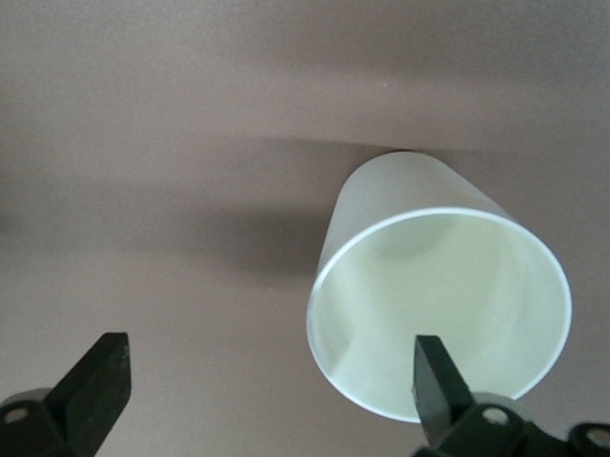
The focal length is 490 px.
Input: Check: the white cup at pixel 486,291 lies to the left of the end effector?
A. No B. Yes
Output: A
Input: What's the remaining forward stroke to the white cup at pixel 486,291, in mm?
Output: 21 mm
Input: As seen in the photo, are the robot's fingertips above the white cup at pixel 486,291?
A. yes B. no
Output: B
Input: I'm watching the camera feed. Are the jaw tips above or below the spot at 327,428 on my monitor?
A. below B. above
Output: B
